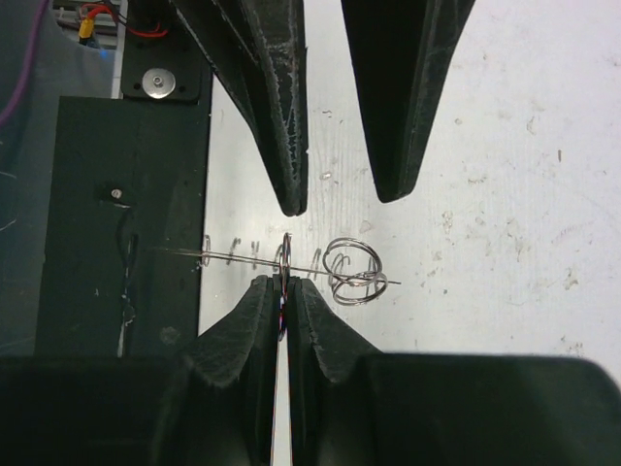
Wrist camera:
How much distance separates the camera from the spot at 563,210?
Approximately 16.7 inches.
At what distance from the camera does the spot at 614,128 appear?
Approximately 17.5 inches.
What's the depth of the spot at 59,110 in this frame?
Approximately 14.3 inches.
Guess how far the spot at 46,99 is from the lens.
Approximately 14.3 inches.
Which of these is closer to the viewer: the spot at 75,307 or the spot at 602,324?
The spot at 75,307.
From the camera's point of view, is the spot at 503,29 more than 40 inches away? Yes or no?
No.
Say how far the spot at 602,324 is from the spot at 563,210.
Approximately 4.6 inches.
